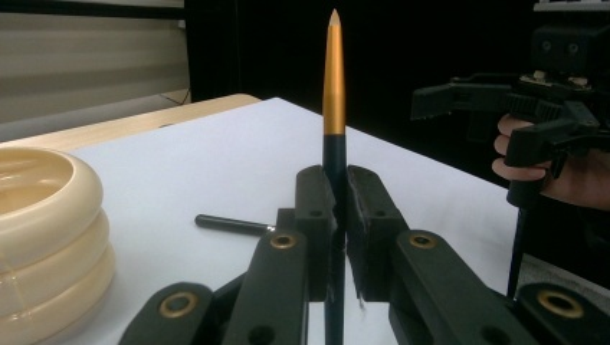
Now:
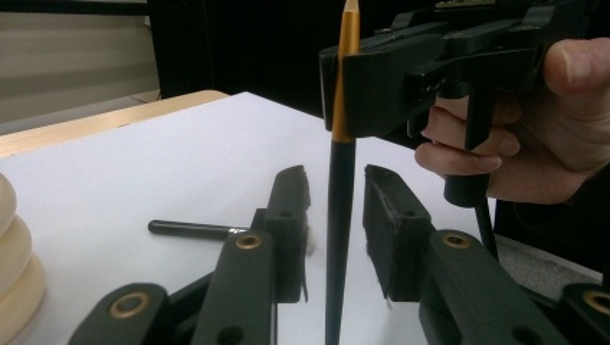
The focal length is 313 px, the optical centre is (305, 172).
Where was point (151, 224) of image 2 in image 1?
[198, 218]
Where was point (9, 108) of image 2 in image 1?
[54, 103]
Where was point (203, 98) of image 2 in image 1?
[236, 102]
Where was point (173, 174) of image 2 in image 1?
[214, 174]
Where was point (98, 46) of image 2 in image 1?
[135, 47]
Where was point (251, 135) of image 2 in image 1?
[283, 140]
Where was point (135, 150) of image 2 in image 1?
[179, 149]
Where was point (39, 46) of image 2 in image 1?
[83, 46]
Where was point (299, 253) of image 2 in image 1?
moved
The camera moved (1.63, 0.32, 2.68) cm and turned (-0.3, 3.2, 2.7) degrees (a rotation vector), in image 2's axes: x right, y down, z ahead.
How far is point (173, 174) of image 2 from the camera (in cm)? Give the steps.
Match in image 1: (214, 174)
Lens distortion: small
Corrected for the turn = (214, 174) rotated by (0.3, -3.2, -2.7) degrees = (195, 177)
Parallax in x = 195 - 173 = 22 px
Pixels from centre = 195 - 305 = -110 px
Depth = (focal length · move right - pixels from centre · move ahead) / parallax = (313 · 1.63 - (-110) · 2.68) / 22 = (510.19 - (-294.8)) / 22 = 804.99 / 22 = 36.6 cm
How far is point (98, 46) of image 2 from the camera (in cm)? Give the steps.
Match in image 1: (135, 47)
Lens distortion: small
Corrected for the turn = (135, 47) rotated by (0.3, -3.2, -2.7) degrees = (105, 50)
Parallax in x = 105 - 98 = 7 px, too small to triangulate
Depth ≈ 142.2 cm
